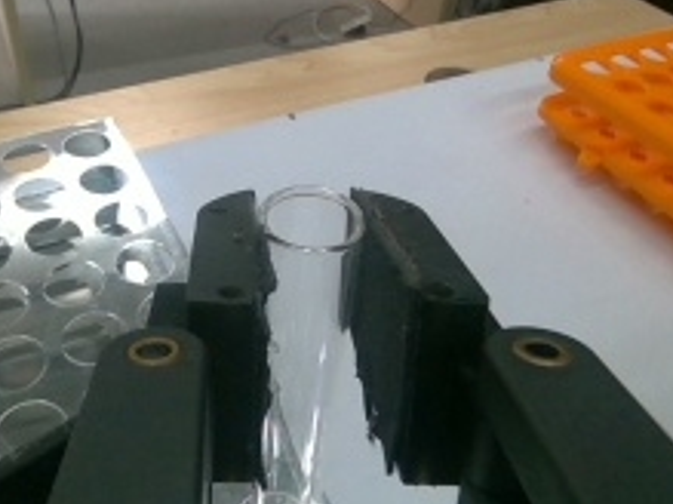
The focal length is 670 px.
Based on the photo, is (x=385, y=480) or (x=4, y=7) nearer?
(x=385, y=480)

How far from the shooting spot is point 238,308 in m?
0.08

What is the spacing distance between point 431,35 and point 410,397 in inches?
19.90

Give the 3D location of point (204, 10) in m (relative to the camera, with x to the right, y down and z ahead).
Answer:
(-0.405, -0.737, 1.987)

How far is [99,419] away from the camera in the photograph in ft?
0.20

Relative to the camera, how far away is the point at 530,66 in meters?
0.48

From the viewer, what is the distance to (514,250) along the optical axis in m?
0.35

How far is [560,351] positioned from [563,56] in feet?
1.17

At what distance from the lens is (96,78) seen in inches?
64.81

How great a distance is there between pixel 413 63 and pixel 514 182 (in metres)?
0.17

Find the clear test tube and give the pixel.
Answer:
(302, 318)

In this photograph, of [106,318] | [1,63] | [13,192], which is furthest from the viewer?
[1,63]

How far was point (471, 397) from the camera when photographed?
84 millimetres

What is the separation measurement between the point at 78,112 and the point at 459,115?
0.25 meters

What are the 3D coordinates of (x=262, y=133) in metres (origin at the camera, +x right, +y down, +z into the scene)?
(-0.045, -0.070, 0.392)

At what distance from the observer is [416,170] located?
0.38 meters

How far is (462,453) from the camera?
3.46 inches

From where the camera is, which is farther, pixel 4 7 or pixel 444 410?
pixel 4 7
